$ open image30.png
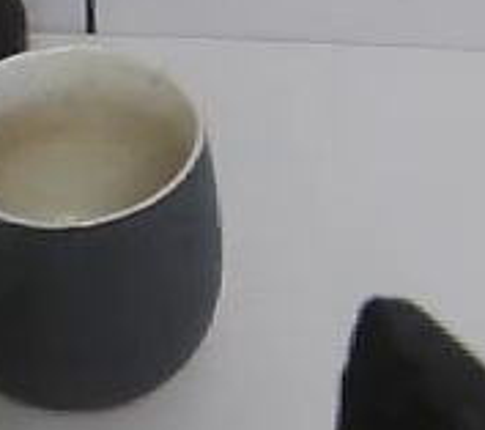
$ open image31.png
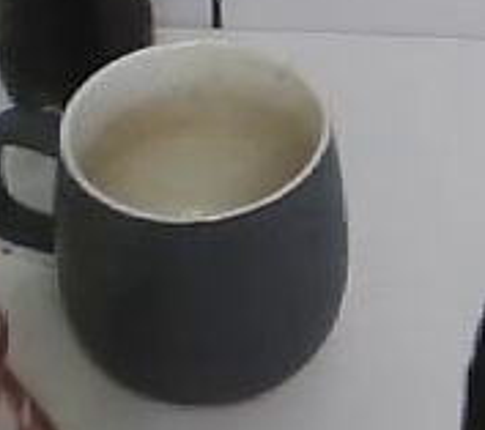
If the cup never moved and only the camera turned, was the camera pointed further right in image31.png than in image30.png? no
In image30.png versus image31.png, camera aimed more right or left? right
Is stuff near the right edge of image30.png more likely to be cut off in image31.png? yes
